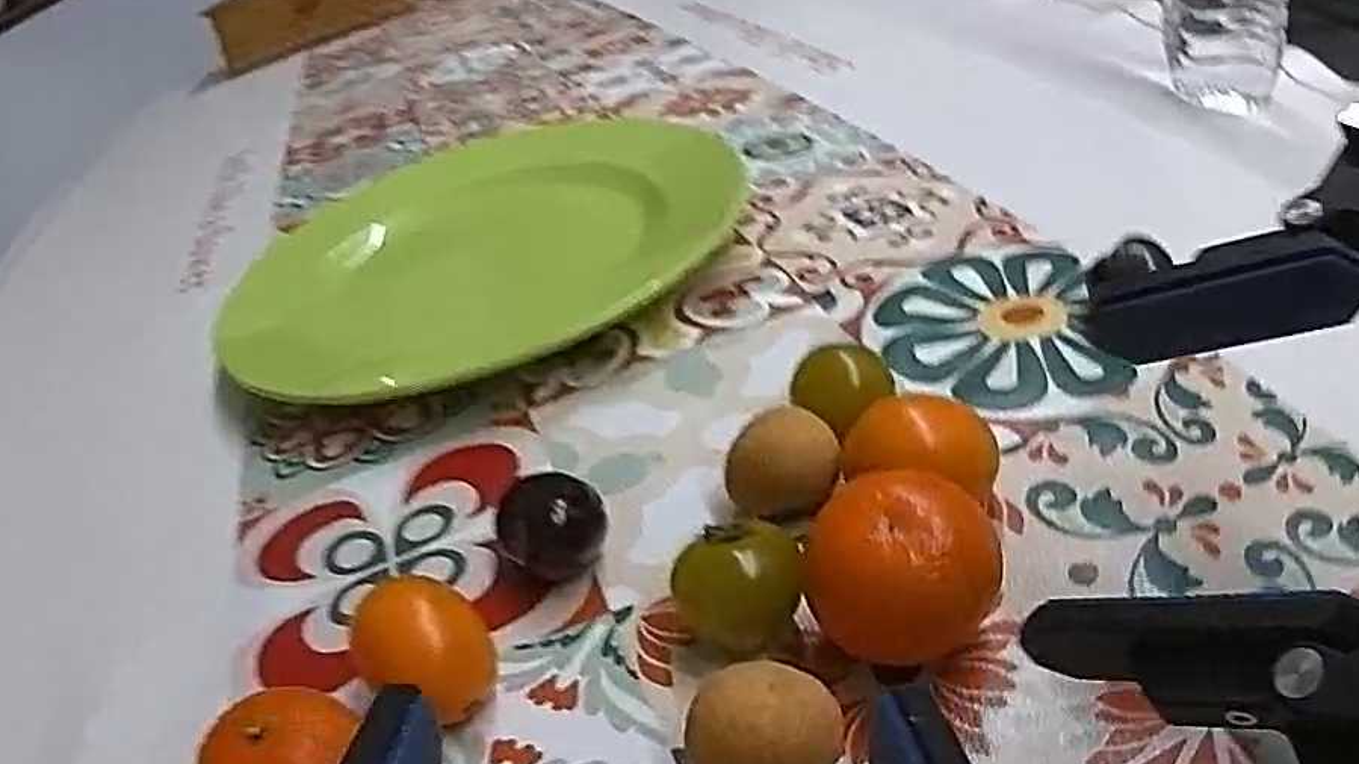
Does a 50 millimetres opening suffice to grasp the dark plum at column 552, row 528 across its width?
Yes.
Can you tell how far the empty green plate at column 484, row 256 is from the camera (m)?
Roughly 0.368 metres.
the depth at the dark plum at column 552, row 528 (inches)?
Roughly 8.4 inches.
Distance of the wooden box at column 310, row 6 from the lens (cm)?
Roughly 96.6 centimetres.
